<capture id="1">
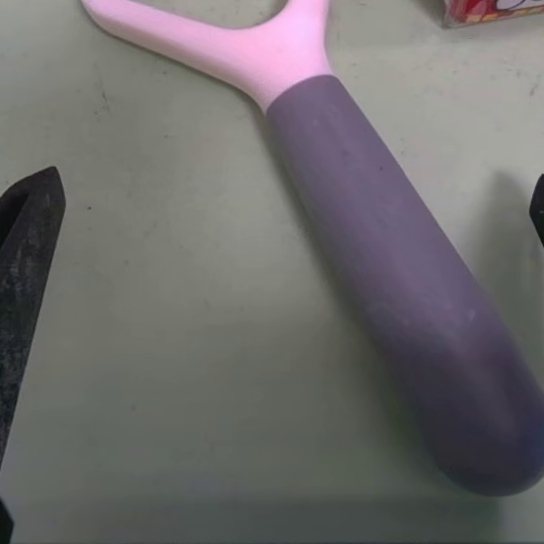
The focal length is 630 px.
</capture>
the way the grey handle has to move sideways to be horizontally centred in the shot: left.
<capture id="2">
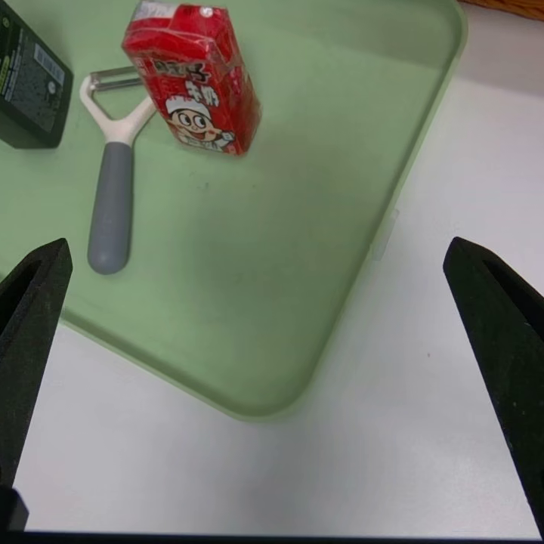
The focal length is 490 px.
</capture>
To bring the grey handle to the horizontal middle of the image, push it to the right.
